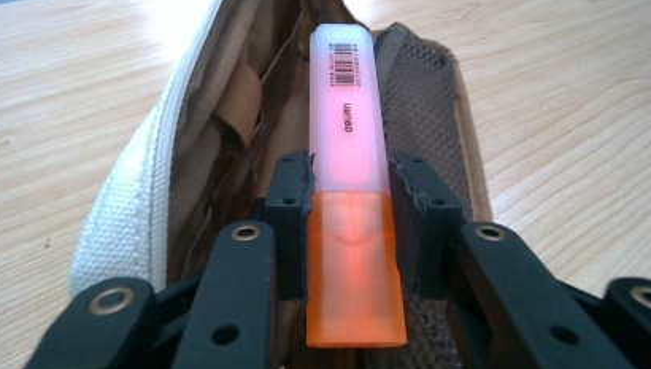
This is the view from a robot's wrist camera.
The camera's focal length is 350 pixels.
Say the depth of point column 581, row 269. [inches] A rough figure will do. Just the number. 7
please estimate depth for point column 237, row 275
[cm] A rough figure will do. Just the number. 6
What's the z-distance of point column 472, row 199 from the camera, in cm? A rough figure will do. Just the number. 15
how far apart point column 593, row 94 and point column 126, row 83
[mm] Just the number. 355
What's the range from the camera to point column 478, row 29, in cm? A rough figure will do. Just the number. 31
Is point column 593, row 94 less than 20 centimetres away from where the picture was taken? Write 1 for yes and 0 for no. 0
